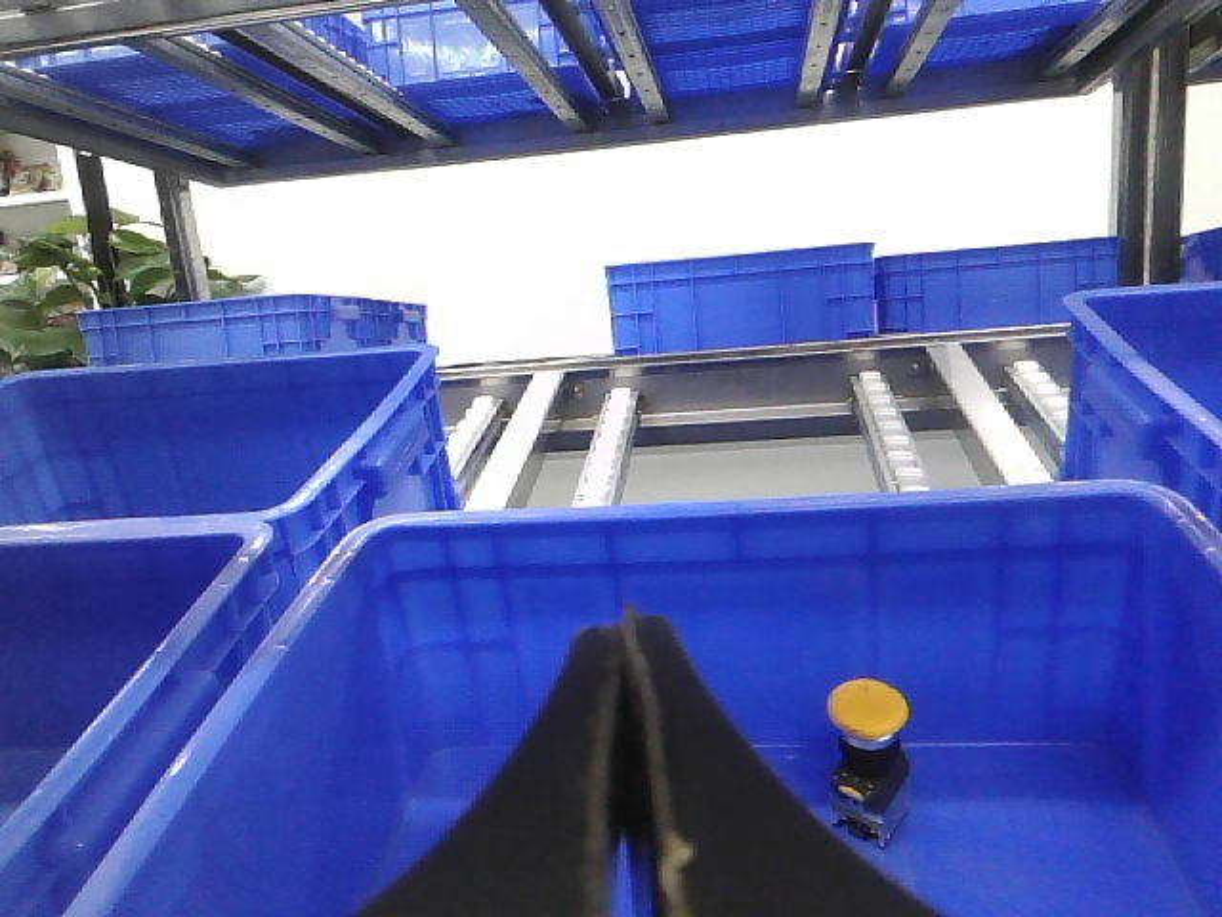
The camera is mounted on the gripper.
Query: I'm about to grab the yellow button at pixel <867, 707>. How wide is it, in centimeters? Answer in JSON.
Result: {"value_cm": 3.8}
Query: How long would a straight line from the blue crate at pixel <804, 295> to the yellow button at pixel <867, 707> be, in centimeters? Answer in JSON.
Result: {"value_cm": 116.9}
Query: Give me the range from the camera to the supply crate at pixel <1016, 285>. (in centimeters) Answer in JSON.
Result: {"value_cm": 185.5}
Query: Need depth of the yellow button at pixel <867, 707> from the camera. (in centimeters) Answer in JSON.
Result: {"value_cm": 47.1}
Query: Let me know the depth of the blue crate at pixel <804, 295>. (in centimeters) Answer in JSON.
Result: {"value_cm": 156.2}
